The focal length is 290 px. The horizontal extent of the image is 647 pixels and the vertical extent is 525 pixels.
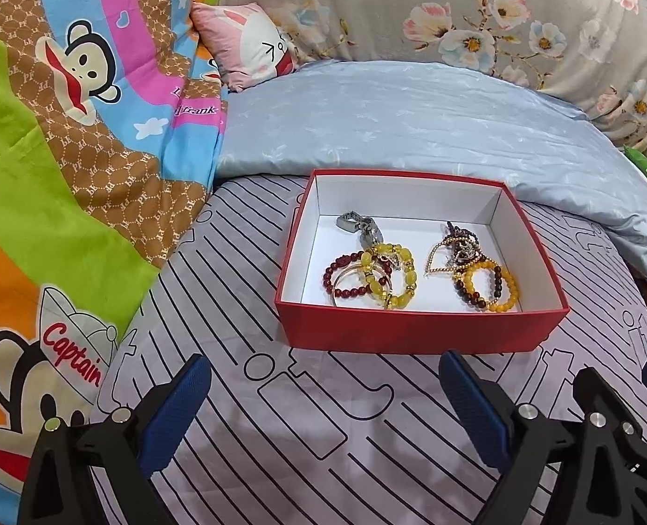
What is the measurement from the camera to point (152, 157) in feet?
1.159

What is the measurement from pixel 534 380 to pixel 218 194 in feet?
1.489

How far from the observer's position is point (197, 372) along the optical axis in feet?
0.317

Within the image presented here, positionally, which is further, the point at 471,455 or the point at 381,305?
the point at 381,305

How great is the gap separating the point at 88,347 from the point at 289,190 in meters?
0.317

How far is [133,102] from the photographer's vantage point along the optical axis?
37.1 centimetres

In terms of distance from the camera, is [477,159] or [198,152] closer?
[477,159]

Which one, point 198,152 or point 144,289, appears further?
point 198,152

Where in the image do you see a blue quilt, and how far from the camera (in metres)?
(415,117), 0.497 metres

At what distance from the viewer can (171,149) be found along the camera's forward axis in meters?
0.401

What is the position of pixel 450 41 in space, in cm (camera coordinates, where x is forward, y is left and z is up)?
(74.0, -46.2, 81.6)

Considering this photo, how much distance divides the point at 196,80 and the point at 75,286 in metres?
0.602

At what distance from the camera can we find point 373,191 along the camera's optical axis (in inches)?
12.47

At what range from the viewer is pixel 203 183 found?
0.395 metres

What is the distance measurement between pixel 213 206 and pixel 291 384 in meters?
0.276

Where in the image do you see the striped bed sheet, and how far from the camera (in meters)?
(322, 433), 0.183 meters

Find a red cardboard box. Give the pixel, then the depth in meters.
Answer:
(415, 331), 0.189 meters

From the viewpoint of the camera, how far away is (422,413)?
0.187 meters

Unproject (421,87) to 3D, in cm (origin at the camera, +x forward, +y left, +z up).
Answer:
(67.9, -28.0, 50.6)

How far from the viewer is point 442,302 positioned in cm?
25.2
